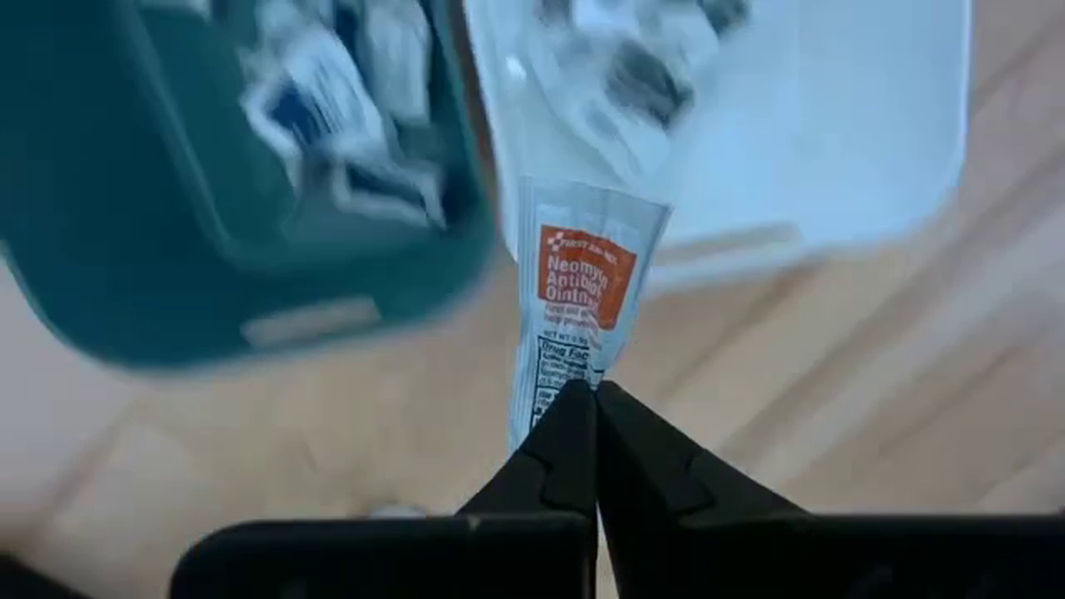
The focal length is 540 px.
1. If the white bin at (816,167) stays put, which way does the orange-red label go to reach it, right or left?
right
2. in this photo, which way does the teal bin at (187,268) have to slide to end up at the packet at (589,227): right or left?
right
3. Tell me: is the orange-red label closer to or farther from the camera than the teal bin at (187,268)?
closer
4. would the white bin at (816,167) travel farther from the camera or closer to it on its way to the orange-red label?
closer
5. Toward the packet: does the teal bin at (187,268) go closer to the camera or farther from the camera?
closer
